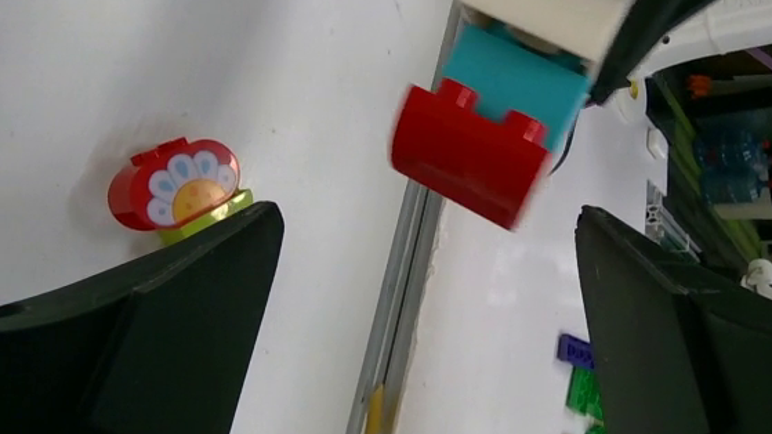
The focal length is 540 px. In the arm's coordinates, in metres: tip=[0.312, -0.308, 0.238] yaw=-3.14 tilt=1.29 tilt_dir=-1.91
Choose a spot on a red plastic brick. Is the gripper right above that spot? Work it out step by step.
Red plastic brick: pixel (477, 161)
Going straight down, the gripper lands at: (118, 253)
Gap right in the picture ≈ -0.024 m, after correcting for the viewing angle (in raw pixels, the point is right of the landing spot)
Gap up in the picture ≈ 0.005 m
Picture right, in the arm's axes = (cos(yaw), sin(yaw)) = (cos(-3.14), sin(-3.14)) = (-1.000, -0.002)
Picture up, in the arm's axes = (-sin(yaw), cos(yaw)) = (0.002, -1.000)
Move = gap right * picture right + gap up * picture up = -0.024 * (-1.000, -0.002) + 0.005 * (0.002, -1.000) = (0.024, -0.005) m
New position = tip + move = (0.312, -0.308) + (0.024, -0.005) = (0.336, -0.313) m
Length of the move = sqrt(0.024^2 + (-0.005)^2) = 0.025 m
Lined up (within 0.02 m)? 0.025 >= 0.02, so no
